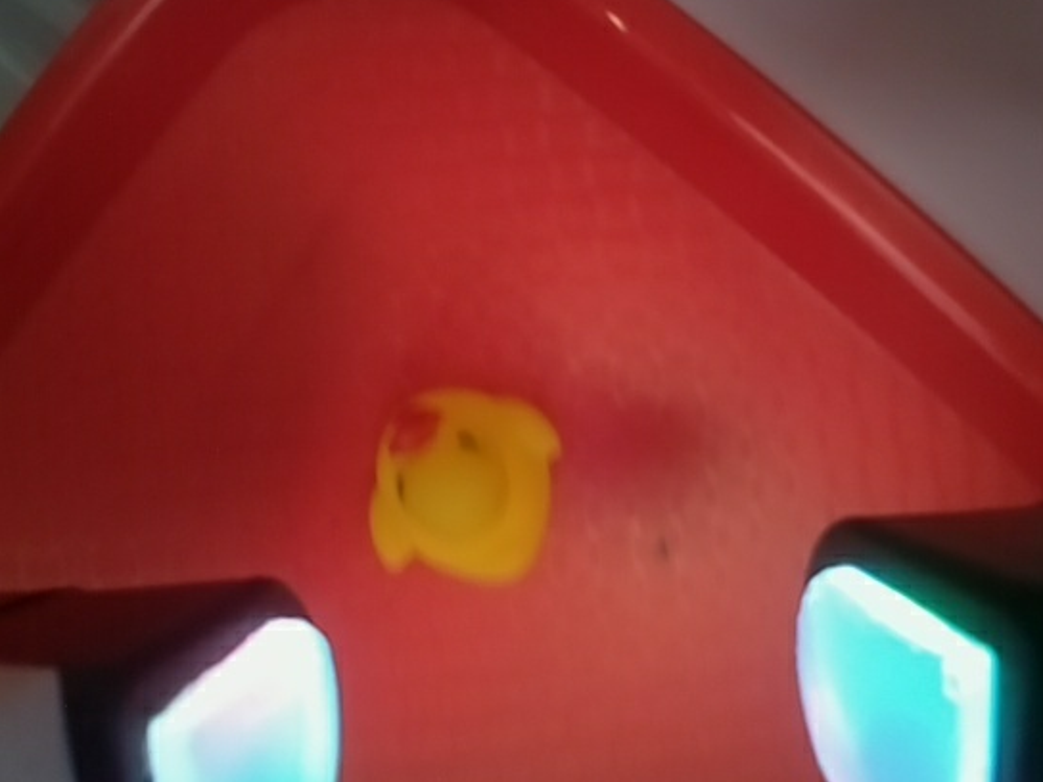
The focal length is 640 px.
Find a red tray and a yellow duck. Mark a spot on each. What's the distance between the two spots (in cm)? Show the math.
Red tray: pixel (367, 152), depth ≈ 12.7 cm
Yellow duck: pixel (464, 460), depth ≈ 11.9 cm
Offset across the image ≈ 6.5 cm
Depth offset = 12.7 − 11.9 = 0.8 cm
Straight-line distance = √(offset across the image² + depth offset²) = √(6.5² + 0.8²) = 6.5 cm
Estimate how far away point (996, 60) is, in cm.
13.3
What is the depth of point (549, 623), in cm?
12.9
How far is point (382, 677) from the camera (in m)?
0.127
